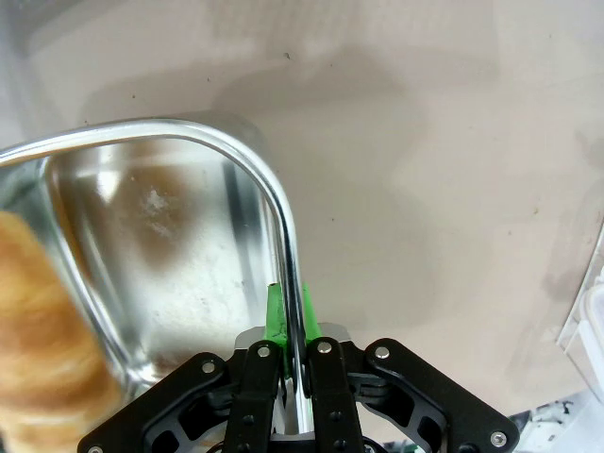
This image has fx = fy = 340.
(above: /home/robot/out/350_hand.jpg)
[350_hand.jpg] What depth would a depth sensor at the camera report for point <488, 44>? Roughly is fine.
approximately 6 in
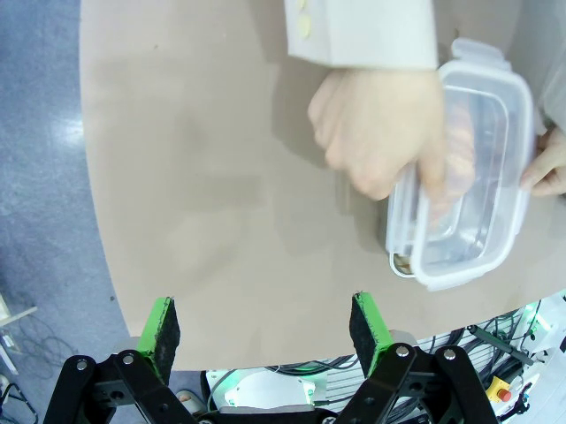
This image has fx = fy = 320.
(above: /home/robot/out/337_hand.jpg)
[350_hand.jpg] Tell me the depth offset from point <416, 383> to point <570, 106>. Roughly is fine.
approximately 3 in
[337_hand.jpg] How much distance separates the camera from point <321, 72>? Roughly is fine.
approximately 11 in
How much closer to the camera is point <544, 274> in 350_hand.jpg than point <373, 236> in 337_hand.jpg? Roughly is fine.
4 in
